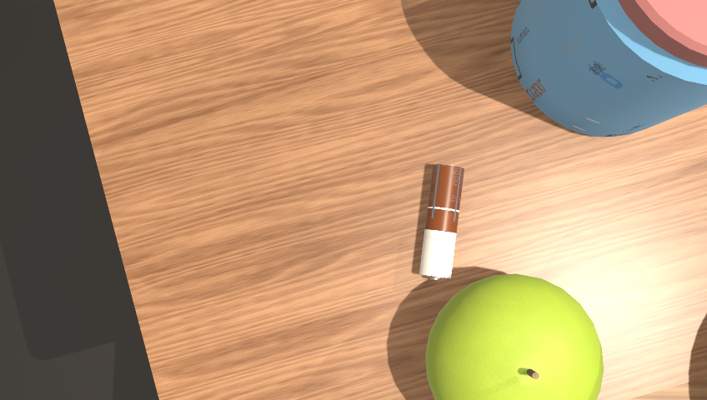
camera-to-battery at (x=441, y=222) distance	39.5 cm.
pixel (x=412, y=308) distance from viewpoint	40.6 cm.
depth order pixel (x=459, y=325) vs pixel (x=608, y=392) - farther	Pixel (x=608, y=392).
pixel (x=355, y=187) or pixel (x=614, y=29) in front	Pixel (x=614, y=29).
